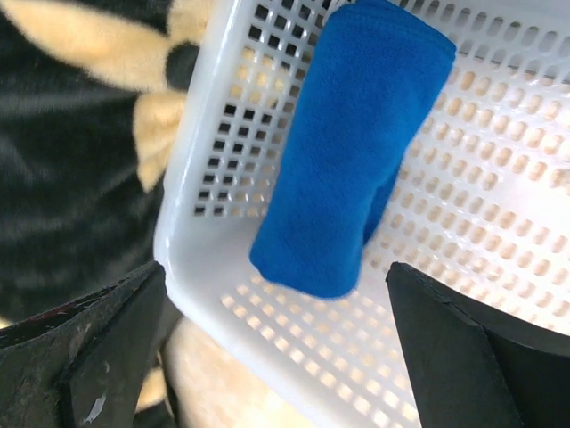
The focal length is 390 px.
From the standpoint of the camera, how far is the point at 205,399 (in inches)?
15.17

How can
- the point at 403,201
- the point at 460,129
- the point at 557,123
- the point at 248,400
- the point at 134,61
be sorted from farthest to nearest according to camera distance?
the point at 248,400
the point at 403,201
the point at 460,129
the point at 557,123
the point at 134,61

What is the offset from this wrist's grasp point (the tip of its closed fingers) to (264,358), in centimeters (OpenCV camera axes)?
(-0.9, 5.4, 5.1)

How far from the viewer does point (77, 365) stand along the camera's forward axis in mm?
85

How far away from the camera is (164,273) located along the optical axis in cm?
14.8

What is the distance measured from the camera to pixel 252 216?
0.841ft

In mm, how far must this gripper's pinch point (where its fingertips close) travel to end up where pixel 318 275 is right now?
71

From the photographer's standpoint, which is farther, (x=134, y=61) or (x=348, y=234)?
(x=348, y=234)

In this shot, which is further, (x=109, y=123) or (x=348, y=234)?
(x=348, y=234)

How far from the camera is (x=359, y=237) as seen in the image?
0.717 feet

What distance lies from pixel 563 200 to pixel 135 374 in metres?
0.227

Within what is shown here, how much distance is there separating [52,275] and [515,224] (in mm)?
269

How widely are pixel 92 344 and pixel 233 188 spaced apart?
15.3 cm

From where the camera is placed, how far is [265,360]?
200mm

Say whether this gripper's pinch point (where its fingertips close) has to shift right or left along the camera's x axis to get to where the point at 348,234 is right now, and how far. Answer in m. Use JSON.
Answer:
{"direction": "right", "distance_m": 0.037}

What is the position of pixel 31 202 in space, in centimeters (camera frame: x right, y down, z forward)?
(-12.9, -0.6, 19.5)

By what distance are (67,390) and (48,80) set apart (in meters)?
0.147

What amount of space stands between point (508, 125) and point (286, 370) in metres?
0.184

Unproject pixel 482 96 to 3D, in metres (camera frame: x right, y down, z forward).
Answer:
(0.116, -0.069, 0.223)

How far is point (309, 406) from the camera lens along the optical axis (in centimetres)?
18.6

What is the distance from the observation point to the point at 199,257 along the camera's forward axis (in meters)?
0.233

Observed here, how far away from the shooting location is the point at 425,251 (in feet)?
0.826

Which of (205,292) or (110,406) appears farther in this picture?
(205,292)

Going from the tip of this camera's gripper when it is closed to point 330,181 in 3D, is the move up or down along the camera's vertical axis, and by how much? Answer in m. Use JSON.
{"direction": "up", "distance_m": 0.039}

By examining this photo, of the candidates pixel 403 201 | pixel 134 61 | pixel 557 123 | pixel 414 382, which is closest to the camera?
pixel 414 382

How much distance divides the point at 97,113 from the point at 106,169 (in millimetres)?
29

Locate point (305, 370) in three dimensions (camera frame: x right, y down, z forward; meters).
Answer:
(0.011, 0.081, 0.199)
